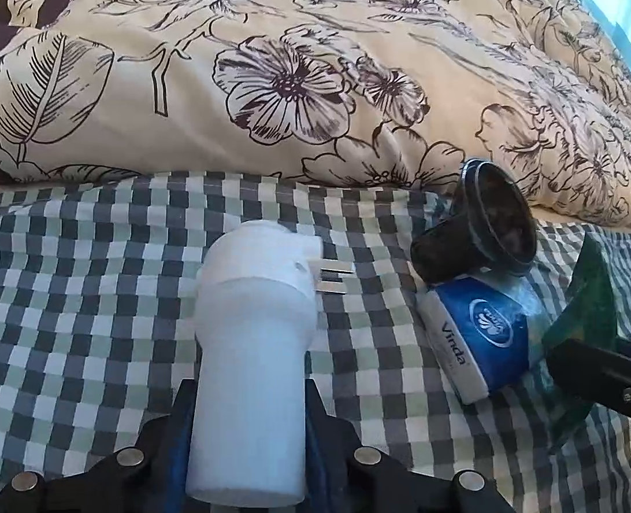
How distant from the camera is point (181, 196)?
16.8 cm

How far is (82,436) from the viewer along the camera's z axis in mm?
94

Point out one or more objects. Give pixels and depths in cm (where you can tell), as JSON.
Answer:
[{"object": "sachet", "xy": [589, 297]}, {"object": "checked cloth", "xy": [0, 338], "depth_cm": 10.7}, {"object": "blue Vinda tissue pack", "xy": [479, 332], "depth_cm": 13.8}, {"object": "bulky floral quilt", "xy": [260, 48], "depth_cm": 17.3}, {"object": "black funnel-shaped cup", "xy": [485, 228], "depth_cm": 14.8}]

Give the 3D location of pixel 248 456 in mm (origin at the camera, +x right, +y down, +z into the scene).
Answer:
(-14, 46, 72)

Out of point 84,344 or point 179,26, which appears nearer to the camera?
point 84,344

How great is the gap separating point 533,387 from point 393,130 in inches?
5.87

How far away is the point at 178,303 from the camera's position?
0.14 meters

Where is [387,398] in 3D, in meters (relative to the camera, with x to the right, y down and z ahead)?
(0.030, 0.053, 0.129)

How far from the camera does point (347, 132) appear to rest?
0.585ft

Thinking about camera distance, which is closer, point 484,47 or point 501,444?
point 501,444

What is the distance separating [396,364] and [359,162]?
0.10 meters

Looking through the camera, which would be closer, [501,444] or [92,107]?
[501,444]

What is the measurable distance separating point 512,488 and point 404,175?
0.17m

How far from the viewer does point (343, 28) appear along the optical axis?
0.20 metres

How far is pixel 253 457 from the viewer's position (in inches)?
2.86

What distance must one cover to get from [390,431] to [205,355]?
0.07 meters

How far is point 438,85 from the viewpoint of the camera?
19.3cm

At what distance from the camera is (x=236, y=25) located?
18.5 centimetres
